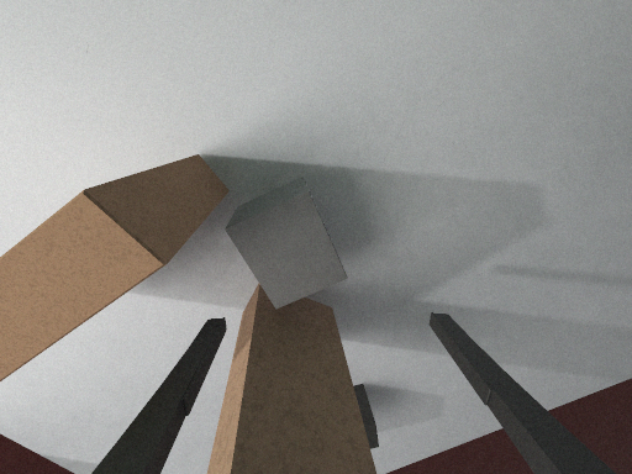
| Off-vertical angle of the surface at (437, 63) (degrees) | 90 degrees |
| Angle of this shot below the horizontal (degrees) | 66 degrees |
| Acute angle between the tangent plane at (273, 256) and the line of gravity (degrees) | 90 degrees |
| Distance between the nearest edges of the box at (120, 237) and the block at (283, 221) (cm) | 1.3 centimeters |
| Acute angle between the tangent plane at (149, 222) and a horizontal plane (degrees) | 90 degrees |
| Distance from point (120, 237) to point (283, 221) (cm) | 8.6 centimeters |
